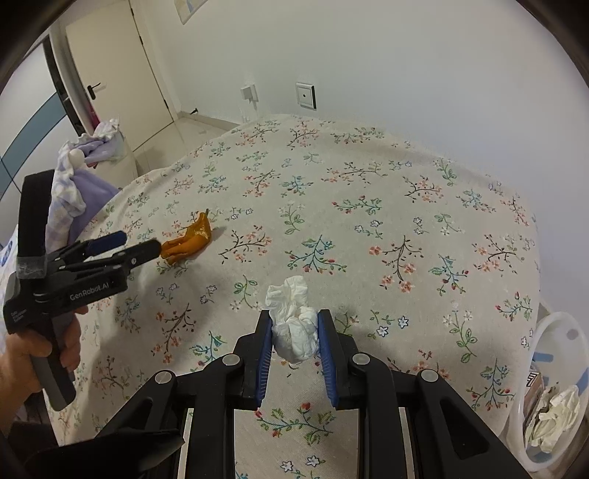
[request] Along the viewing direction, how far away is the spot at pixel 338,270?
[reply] 0.194 metres.
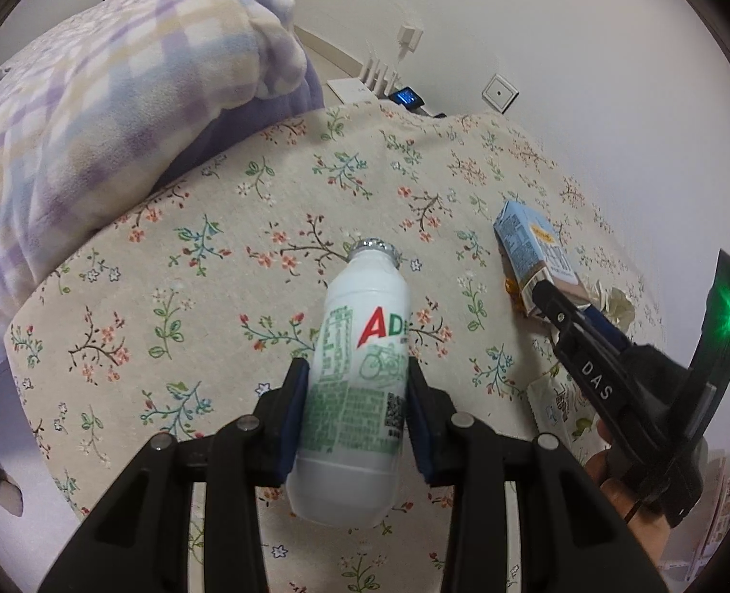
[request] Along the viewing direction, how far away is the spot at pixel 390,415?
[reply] 0.091 metres.
